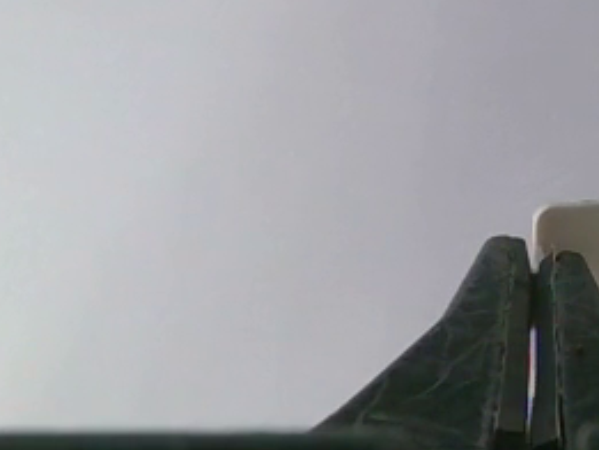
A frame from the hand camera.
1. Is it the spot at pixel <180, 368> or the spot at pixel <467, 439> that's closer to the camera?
spot at pixel <467, 439>
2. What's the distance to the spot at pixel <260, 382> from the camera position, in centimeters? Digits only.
78.3
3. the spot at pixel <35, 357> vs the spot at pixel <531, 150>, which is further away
spot at pixel <35, 357>
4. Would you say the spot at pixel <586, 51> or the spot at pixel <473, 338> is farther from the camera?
spot at pixel <586, 51>
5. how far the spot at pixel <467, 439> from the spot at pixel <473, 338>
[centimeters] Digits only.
2.6
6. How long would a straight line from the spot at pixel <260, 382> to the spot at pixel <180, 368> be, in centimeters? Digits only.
6.3
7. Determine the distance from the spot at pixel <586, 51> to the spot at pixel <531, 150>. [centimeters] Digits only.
8.4
